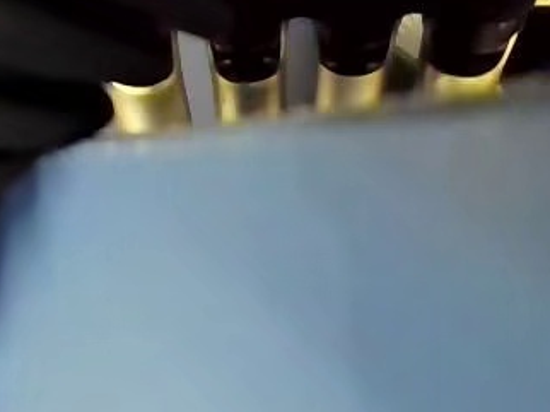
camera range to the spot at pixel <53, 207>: 8.5 centimeters.
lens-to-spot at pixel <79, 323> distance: 8.5 centimeters.
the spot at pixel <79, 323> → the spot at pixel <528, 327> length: 7.1 centimeters.
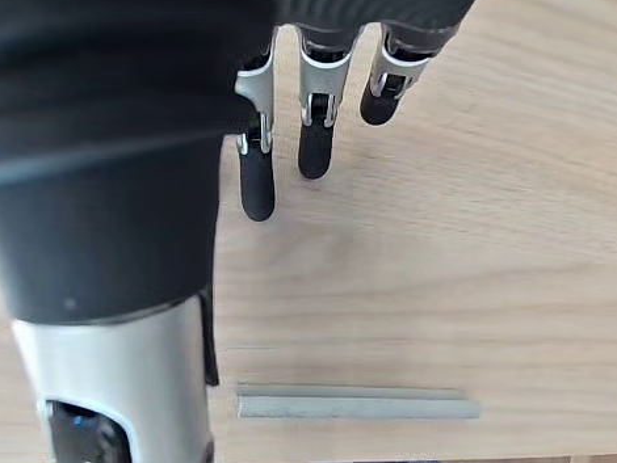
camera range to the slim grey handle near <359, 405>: 20.3 centimeters.
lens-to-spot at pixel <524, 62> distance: 23.9 centimeters.
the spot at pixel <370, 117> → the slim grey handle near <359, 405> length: 14.1 centimeters.
